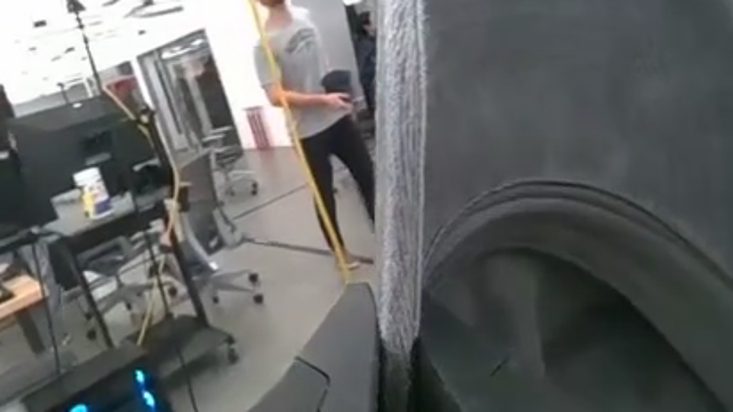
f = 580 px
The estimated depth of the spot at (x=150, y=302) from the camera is 3.19 m.
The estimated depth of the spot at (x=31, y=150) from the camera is 2.33 m.
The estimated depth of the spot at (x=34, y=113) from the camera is 2.35 m.
